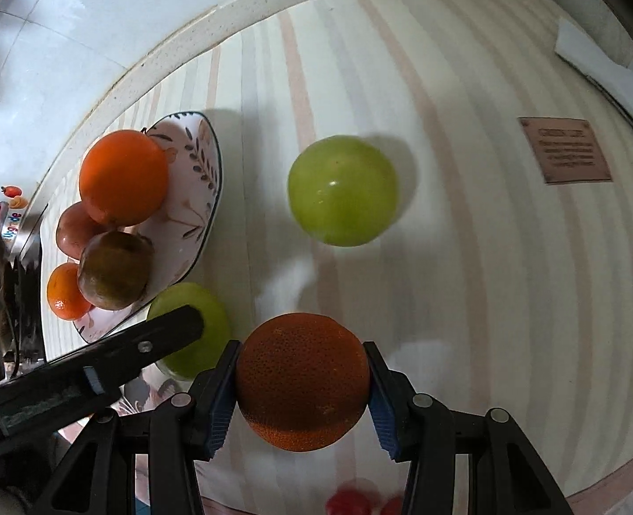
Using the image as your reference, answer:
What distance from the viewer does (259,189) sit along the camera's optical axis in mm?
178

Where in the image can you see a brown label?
[566,156]

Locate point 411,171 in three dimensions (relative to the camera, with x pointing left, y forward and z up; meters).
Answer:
(-0.055, 0.146, 0.050)

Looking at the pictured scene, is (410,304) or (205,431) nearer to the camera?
(205,431)

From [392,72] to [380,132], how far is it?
0.056 m

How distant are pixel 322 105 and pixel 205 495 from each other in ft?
1.119

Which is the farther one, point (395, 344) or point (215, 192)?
point (215, 192)

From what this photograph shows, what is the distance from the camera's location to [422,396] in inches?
2.85

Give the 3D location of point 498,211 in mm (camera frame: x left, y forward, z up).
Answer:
(-101, 127, 27)

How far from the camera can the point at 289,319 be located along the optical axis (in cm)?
9.6

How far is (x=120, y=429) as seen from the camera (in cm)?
5.4

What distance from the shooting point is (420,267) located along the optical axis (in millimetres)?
139

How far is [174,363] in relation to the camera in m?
0.129

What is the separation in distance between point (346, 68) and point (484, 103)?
101mm

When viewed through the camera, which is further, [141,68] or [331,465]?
[141,68]

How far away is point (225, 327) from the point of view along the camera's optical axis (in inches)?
5.85

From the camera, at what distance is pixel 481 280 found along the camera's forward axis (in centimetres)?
12.6

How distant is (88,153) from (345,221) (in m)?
0.197
